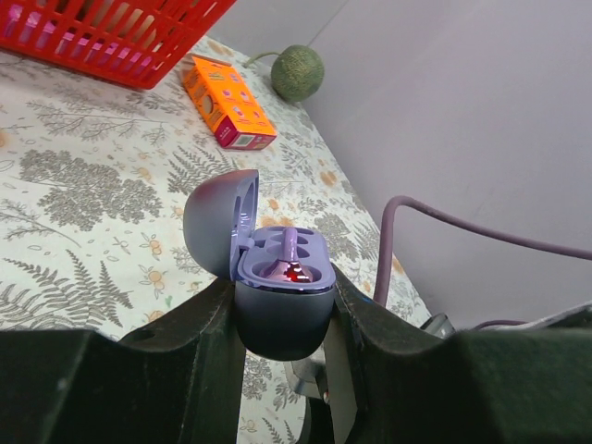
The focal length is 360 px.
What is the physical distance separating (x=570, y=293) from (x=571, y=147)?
269 mm

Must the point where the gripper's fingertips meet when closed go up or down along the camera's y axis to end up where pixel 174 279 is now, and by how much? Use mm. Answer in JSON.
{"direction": "down", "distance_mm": 36}

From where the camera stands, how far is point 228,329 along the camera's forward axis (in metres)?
0.080

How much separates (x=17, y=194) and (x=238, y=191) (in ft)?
0.945

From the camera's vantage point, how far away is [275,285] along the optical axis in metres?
0.090

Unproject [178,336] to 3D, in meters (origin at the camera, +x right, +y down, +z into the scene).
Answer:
(-0.023, 0.023, 0.075)

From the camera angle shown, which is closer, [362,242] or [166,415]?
[166,415]

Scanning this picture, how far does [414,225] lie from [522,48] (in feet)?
1.303

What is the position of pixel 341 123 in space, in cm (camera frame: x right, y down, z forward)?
(13.3, -25.5, 91.0)

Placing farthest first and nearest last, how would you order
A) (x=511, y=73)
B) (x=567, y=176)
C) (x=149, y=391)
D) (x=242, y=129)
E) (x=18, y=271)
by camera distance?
(x=511, y=73)
(x=567, y=176)
(x=242, y=129)
(x=18, y=271)
(x=149, y=391)

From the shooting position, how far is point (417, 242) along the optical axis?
818 millimetres

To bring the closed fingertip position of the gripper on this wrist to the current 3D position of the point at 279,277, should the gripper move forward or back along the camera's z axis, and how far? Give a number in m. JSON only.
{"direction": "back", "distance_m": 0.055}

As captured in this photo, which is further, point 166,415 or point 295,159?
point 295,159

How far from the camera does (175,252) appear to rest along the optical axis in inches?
14.83

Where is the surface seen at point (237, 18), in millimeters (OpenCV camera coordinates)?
(-111, -448, 778)

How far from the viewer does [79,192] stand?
1.100ft

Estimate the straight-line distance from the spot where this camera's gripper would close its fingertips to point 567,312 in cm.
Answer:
21.5

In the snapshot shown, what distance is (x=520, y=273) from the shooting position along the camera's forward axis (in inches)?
27.94

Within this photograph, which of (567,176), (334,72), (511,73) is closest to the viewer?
(567,176)

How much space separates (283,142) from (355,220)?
0.711 ft

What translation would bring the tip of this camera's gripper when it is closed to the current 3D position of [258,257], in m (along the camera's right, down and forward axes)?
(-0.007, -0.009, -0.047)

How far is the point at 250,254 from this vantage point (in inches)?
4.08

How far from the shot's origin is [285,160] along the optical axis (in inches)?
26.77

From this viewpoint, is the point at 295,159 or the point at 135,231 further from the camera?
the point at 295,159

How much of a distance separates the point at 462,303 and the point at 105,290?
718 millimetres

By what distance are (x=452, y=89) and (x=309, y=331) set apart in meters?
0.819

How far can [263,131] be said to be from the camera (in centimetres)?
58.1
